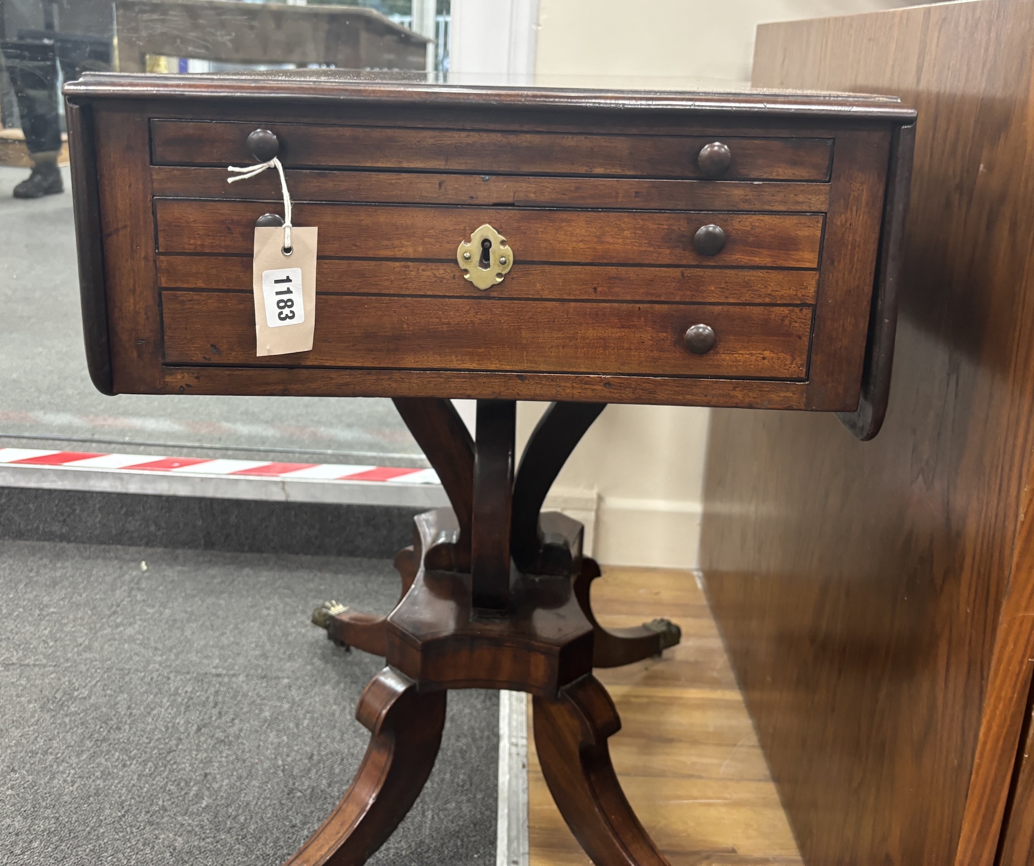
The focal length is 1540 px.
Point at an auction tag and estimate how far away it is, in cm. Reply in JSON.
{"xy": [284, 290], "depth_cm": 89.5}
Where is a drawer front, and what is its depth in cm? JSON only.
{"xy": [492, 151], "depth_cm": 88.1}
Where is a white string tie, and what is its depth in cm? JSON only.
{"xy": [283, 189], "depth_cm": 88.0}
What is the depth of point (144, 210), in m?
0.887
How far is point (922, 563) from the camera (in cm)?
95.4
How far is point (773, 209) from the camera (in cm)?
89.2
